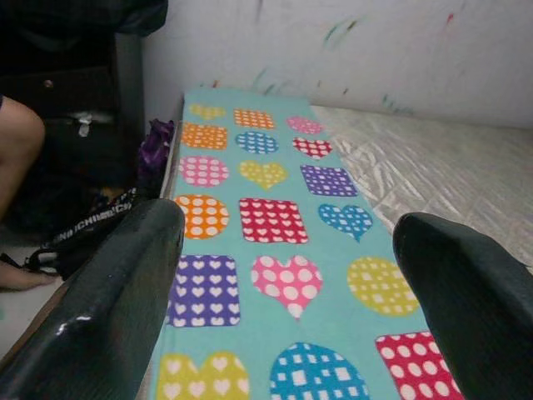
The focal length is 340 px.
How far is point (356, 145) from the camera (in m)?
1.102
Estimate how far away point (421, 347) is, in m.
0.515
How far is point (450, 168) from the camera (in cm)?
108.1
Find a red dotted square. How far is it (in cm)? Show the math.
Location: (271, 221)
Edges: (242, 220), (302, 221)
Size in the image = √((302 - 242)² + (221 - 220)²) = 60 px
Real size ≈ 13.0 cm
Distance = focal length × real size / size in the image = 340 × 13.0 / 60 = 73.7 cm
